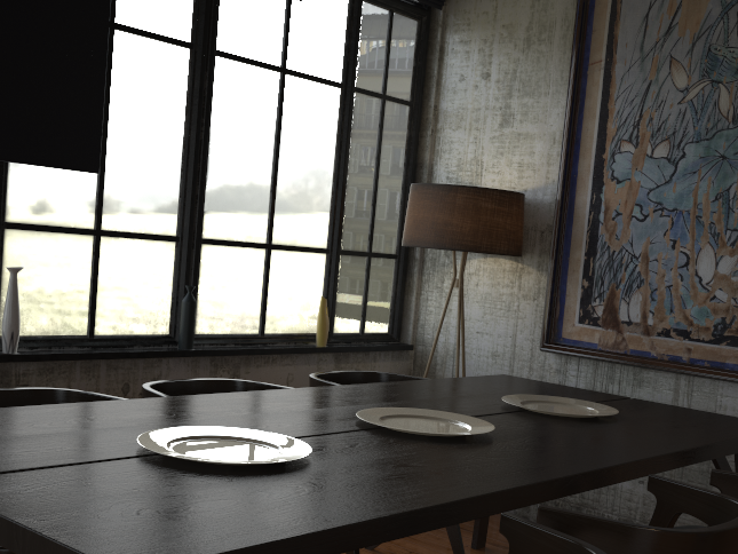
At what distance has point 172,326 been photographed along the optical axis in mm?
5612

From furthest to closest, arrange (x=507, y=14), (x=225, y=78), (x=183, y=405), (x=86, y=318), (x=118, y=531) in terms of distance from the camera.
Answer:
(x=507, y=14)
(x=225, y=78)
(x=86, y=318)
(x=183, y=405)
(x=118, y=531)

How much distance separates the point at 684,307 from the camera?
5.72 m

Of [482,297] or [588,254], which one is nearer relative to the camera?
[588,254]

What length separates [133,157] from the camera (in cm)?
533

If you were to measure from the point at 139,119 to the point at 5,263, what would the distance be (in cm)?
105

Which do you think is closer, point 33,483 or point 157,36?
point 33,483

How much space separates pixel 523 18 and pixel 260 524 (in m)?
4.97

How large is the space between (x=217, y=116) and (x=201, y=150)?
241 mm

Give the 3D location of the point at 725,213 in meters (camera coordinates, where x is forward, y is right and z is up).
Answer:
(5.59, 1.97, 0.35)

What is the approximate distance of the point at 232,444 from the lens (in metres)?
3.17

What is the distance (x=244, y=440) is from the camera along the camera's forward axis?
3.24m

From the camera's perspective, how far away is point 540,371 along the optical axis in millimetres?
6400

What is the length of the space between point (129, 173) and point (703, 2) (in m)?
3.29

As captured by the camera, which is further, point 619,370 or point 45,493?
point 619,370

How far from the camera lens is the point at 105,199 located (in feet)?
17.2

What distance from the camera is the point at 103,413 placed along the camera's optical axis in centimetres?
350

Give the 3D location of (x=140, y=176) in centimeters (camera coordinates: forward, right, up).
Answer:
(538, -120, 52)

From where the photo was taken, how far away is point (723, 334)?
557 centimetres

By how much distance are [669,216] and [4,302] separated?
362 centimetres

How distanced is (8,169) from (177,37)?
122 centimetres

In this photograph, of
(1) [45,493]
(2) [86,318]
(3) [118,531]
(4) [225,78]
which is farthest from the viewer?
(4) [225,78]

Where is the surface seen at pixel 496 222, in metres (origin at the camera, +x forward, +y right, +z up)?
(6.00, 0.75, 0.32)
